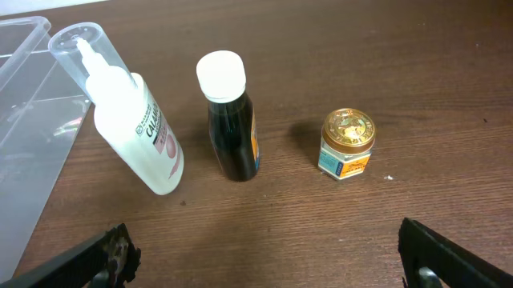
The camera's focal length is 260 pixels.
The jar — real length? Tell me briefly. At full length, the jar measures close to 5.9 cm.
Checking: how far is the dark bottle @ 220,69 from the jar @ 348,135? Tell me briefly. Measured point to point, the dark bottle @ 220,69 and the jar @ 348,135 are 10.5 cm apart.
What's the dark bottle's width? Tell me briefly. A gripper closing on the dark bottle needs an opening of about 3.4 cm.
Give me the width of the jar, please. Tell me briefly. The jar is roughly 3.6 cm across.
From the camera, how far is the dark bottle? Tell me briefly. From the lens, the dark bottle is about 16.2 cm away.
